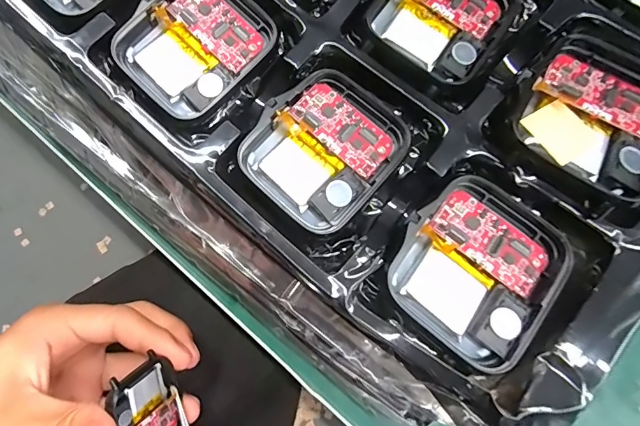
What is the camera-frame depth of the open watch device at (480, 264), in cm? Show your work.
Edge pixels: (409, 224), (538, 329)
Real size across the view ~ 4.4 cm
Apparent size = sqrt((538 - 409)**2 + (329 - 224)**2) = 166 px
Focal length ~ 410 px
Distance from the camera = focal length * real size / apparent size = 410 * 4.4 / 166 = 10.9 cm
